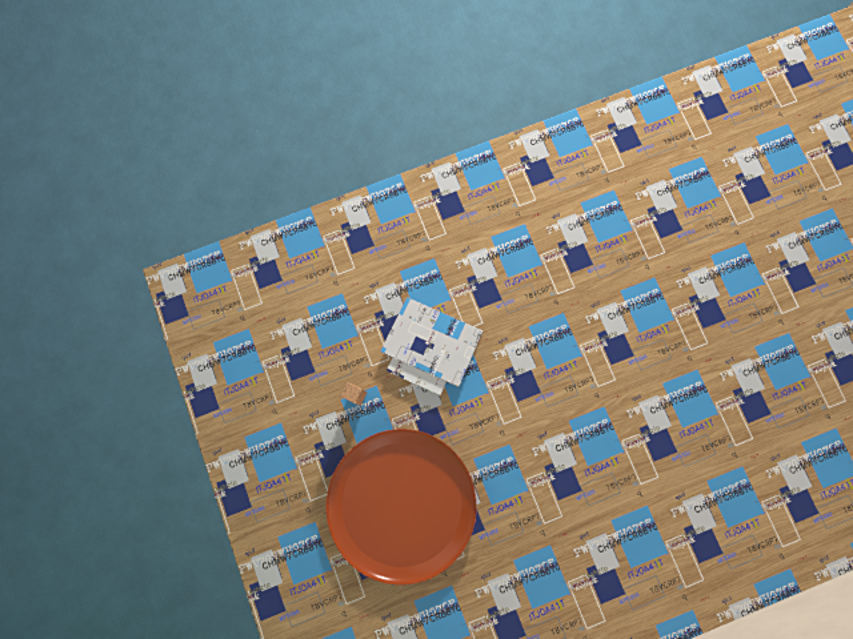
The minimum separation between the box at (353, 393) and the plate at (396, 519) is 2.2 inches.
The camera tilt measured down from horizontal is 80°.
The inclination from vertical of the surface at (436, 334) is 81°.
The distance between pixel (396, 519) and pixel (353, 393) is 9.2 inches.
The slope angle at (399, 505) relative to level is 0°.
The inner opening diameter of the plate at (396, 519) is 9.8 inches.
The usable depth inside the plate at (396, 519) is 0.7 inches.
